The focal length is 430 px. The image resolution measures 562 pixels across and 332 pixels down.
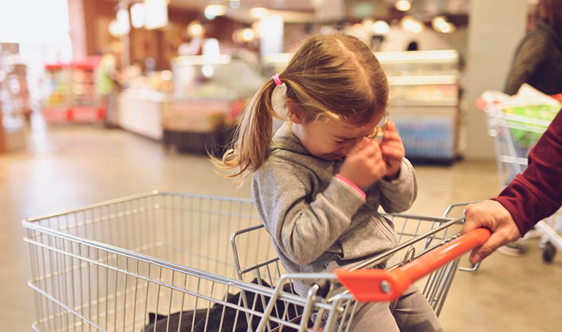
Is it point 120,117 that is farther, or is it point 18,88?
point 120,117

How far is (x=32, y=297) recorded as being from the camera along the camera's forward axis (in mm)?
2248

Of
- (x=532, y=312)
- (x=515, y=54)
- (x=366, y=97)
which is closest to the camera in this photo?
(x=366, y=97)

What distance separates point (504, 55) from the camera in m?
5.59

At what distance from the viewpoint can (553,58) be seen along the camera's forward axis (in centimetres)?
288

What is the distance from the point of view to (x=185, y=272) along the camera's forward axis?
3.06 feet

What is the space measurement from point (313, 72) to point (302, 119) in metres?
0.12

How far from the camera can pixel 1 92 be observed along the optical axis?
6.86m

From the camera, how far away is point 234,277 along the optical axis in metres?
2.16

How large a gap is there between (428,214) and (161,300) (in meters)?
2.24

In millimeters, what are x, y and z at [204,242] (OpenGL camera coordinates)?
(-515, -513, -2916)

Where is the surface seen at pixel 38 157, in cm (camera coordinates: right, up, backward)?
(-365, 13, -652)

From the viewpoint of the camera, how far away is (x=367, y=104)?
3.37ft

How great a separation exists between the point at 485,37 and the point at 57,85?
403 inches

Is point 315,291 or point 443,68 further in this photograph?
point 443,68

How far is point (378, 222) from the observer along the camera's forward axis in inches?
45.7

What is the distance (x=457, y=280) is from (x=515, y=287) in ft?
0.92

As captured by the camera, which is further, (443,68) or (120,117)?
(120,117)

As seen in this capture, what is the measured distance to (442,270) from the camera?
112cm

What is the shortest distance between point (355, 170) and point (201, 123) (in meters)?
5.85

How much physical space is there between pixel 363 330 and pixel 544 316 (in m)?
1.49

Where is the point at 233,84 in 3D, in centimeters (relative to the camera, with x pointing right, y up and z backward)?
(-82, 141, -750)

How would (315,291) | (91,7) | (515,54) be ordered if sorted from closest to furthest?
(315,291)
(515,54)
(91,7)
